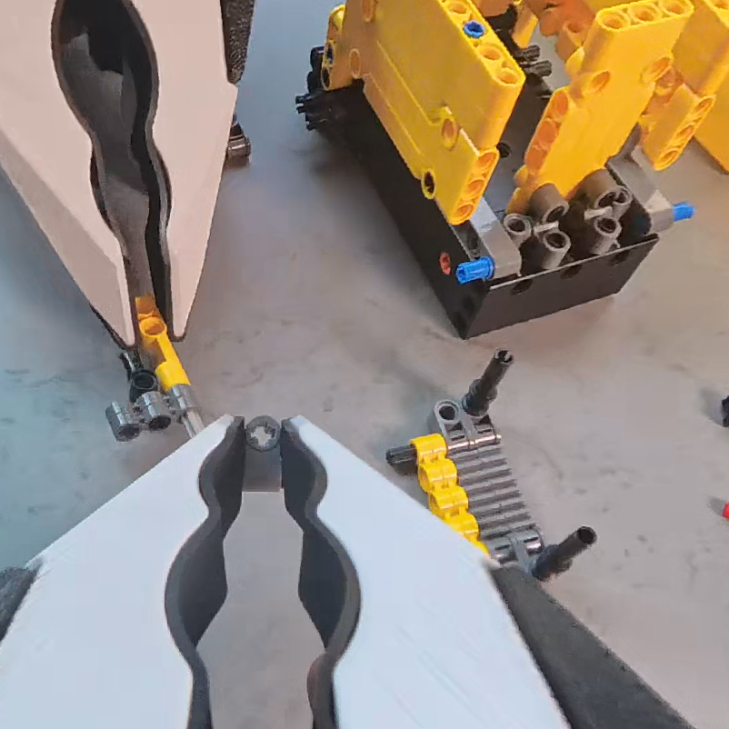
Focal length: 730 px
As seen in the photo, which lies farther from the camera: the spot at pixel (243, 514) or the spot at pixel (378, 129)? The spot at pixel (378, 129)
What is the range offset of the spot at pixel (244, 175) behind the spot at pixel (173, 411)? ~6.0 cm
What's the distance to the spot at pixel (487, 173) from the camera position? ~19.6 cm
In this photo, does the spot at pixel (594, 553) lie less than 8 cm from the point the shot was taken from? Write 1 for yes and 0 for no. 0
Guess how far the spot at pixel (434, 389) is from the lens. ~21.9 cm
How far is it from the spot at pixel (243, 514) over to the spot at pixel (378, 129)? ~13.1 cm
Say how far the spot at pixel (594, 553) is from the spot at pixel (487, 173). ~10.2 cm
